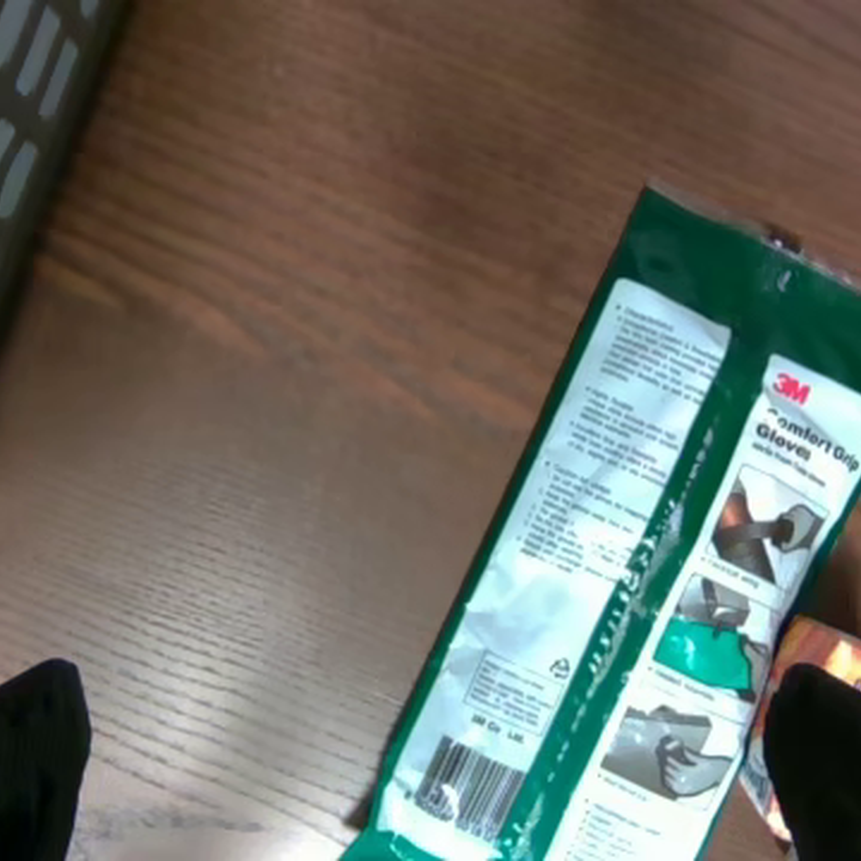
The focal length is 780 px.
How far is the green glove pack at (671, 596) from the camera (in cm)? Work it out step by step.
Actual size ≈ 12.2 cm
Edge pixels: (495, 516), (774, 643)
Size in pixels = sqrt((774 - 495)^2 + (643 - 516)^2) = 307 px
Depth = focal length * actual size / size in pixels = 780 * 12.2 / 307 = 31.0 cm
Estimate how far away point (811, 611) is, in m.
0.33
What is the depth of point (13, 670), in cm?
30.9
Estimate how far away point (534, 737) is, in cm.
30.7
